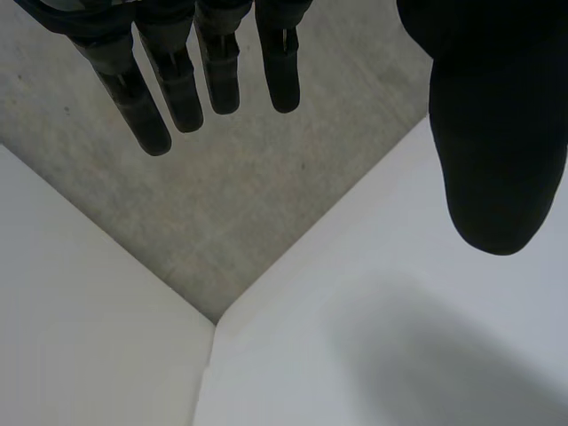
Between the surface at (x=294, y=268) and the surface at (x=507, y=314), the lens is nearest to the surface at (x=507, y=314).
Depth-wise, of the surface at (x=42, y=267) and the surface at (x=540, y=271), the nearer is the surface at (x=540, y=271).
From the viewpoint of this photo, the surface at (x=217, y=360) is 54.6 cm away.
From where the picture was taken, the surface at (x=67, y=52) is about 59.8 cm away.
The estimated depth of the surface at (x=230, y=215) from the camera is 68.7 cm.
